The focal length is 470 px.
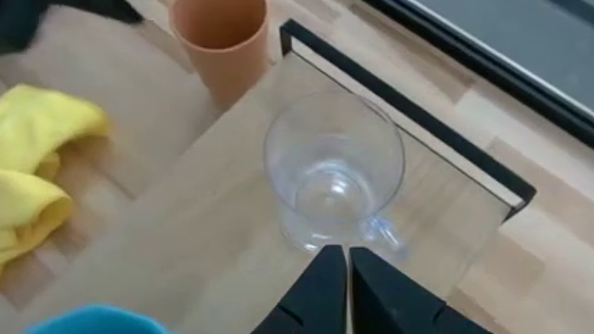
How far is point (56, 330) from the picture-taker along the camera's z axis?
198 mm

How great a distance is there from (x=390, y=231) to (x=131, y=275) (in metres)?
0.168

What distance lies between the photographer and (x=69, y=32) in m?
0.566

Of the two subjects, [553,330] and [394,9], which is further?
[394,9]

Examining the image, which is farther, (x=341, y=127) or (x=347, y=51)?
(x=347, y=51)

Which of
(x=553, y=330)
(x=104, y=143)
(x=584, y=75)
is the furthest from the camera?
(x=584, y=75)

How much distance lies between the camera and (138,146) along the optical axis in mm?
504

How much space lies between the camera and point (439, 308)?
7.3 centimetres

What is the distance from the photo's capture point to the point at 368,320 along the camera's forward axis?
3.36 inches

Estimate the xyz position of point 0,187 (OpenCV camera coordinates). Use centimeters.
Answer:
(-26.9, 1.9, 43.3)

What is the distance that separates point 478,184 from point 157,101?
1.170 ft

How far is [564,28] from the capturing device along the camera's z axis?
1.668 m

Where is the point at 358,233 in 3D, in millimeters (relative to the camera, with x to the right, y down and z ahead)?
(41, 44, 305)

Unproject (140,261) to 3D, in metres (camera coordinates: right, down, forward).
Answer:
(-0.100, 0.061, 0.302)

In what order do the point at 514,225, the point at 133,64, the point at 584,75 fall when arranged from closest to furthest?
1. the point at 514,225
2. the point at 133,64
3. the point at 584,75

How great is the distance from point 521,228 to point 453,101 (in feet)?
0.504

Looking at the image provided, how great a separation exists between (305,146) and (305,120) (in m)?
0.021

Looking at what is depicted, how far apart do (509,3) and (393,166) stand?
1675mm

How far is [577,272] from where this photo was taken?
1.426 feet

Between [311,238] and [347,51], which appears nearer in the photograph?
[311,238]

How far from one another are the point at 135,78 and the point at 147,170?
0.116 meters

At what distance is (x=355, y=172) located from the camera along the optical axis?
0.322 metres

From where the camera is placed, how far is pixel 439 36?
536mm
